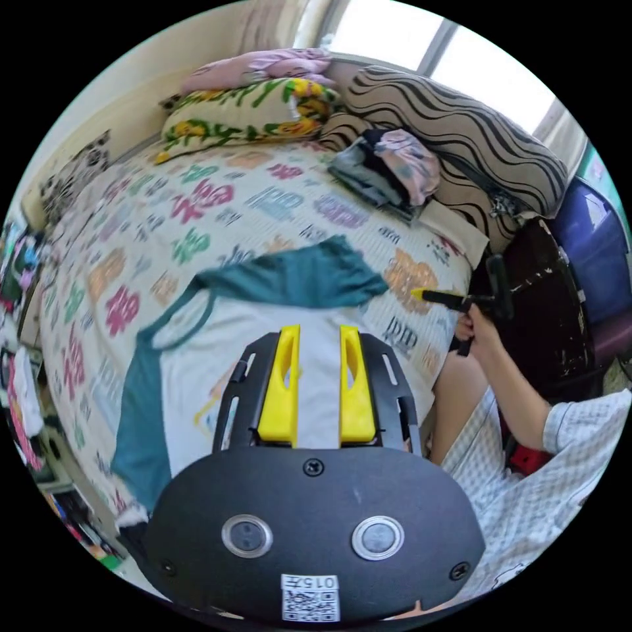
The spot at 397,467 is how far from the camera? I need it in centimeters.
4.3 centimeters
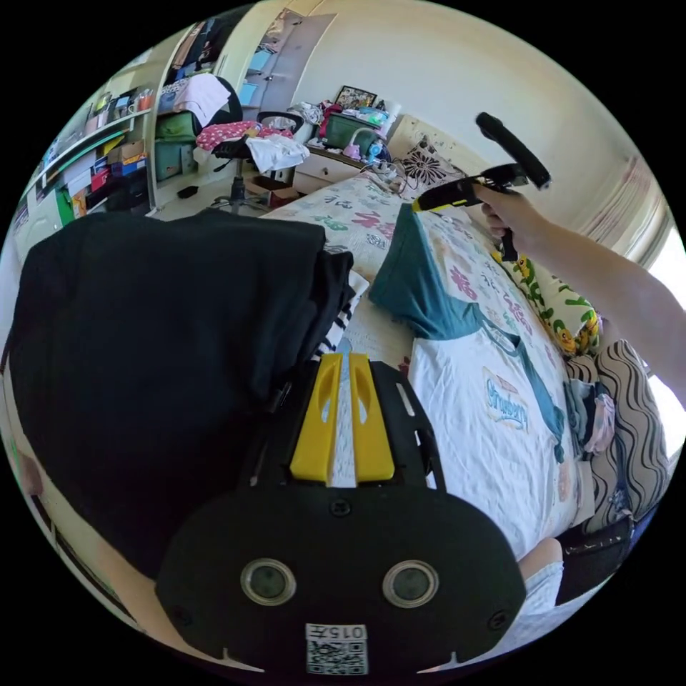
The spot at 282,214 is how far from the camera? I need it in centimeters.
49.7 centimeters
